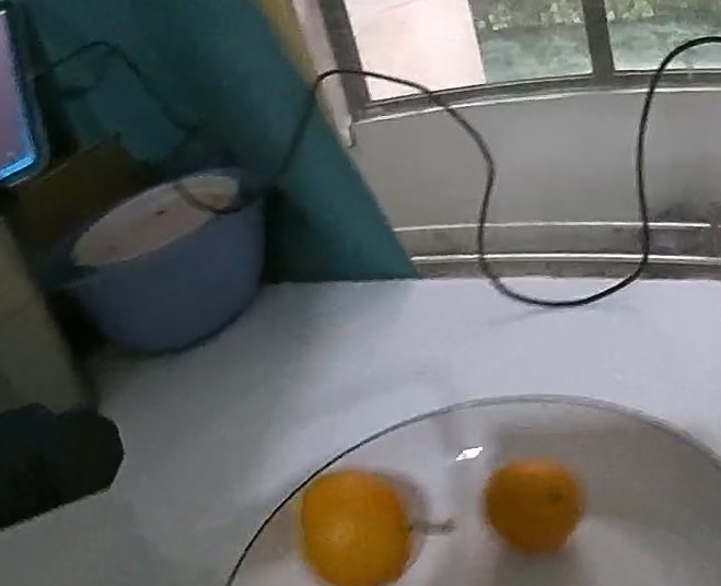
Q1. Please determine whether pixel x=302, y=576 is closer to the camera than pixel x=101, y=220. Return a boolean.
A1. True

Q2. How much distance separates the camera from pixel x=214, y=351?
A2. 425 mm.

Q3. How far does the camera sit from pixel x=679, y=483?
A3. 193 mm.

Q4. What's the camera's distance to pixel x=160, y=435?
A4. 361 mm.

Q5. In this picture, how far from the camera is pixel x=643, y=431?
A5. 212 mm.

Q6. What distance separates pixel x=149, y=396 from the camera?
A6. 403 mm.

Q7. I need the actual distance from pixel x=302, y=576 to pixel x=679, y=483, not the on-screen one.
A7. 134 mm.

